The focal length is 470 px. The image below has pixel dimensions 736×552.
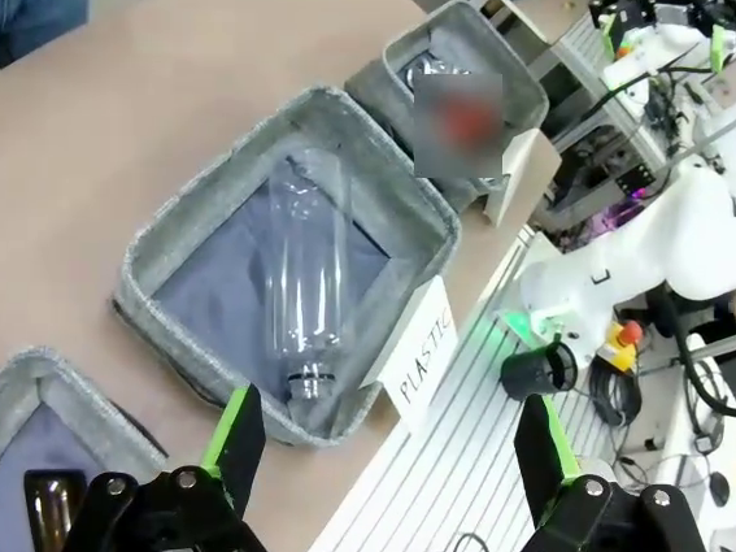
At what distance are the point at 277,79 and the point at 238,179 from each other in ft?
0.61

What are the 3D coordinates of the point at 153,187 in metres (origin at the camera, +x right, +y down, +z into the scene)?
(-0.213, -0.089, 0.433)

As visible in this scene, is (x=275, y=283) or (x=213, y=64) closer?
(x=275, y=283)

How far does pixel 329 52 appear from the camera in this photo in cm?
61.3

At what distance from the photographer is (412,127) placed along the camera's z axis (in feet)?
1.72

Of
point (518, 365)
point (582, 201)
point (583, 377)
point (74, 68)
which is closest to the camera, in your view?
point (74, 68)

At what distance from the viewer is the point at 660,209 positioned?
1.988ft

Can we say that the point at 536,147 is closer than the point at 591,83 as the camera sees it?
Yes

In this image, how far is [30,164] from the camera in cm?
37.6

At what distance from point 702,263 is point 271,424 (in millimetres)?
548

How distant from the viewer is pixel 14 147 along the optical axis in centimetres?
37.1

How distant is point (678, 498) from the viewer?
0.08 metres

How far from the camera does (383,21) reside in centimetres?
69.8

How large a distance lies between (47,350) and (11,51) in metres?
0.52

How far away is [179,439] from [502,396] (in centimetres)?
53.4

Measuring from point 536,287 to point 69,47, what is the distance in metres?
0.79

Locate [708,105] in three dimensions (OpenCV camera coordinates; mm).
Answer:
(1782, -902, 1904)

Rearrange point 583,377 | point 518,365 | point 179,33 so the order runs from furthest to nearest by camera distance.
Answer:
1. point 583,377
2. point 518,365
3. point 179,33

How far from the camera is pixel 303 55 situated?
0.59m

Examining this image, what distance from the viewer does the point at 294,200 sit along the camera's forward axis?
0.50 metres

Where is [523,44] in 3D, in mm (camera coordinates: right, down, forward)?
(946, -1404, 2526)

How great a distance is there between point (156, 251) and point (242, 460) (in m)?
0.30

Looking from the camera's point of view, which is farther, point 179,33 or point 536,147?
point 536,147
